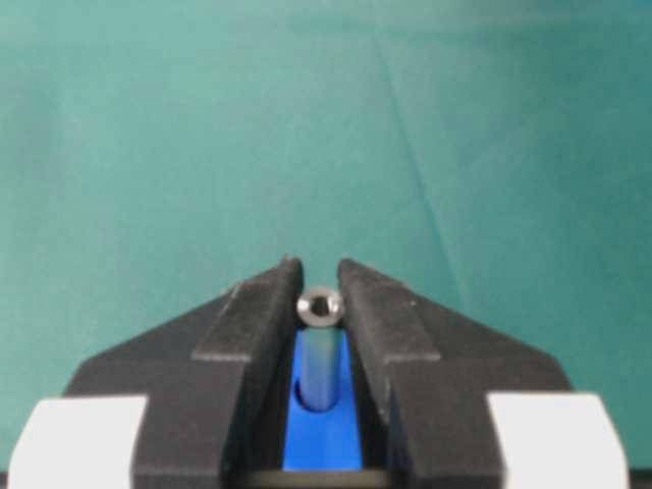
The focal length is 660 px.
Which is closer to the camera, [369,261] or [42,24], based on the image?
[369,261]

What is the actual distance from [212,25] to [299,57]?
4.7 centimetres

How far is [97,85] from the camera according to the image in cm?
30.2

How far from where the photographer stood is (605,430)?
71mm

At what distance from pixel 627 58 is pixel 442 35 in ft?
0.33

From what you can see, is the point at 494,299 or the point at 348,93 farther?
the point at 348,93

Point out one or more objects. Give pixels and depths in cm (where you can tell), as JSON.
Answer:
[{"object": "blue gear", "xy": [324, 433], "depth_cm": 18.7}, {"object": "shaft", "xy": [321, 341]}]

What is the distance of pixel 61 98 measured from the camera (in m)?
0.30

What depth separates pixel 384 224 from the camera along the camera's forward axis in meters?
0.28

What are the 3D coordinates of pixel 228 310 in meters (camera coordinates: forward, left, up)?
(0.107, 0.015, -0.009)

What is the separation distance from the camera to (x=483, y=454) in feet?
0.22

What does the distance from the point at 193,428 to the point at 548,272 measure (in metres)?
0.23

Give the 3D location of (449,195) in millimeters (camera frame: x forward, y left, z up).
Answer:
(292, -56, 26)

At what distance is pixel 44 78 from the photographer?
0.30 meters

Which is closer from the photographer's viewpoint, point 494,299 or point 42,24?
point 494,299

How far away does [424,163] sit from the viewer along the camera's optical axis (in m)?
0.30

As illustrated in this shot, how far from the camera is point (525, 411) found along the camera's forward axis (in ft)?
0.24
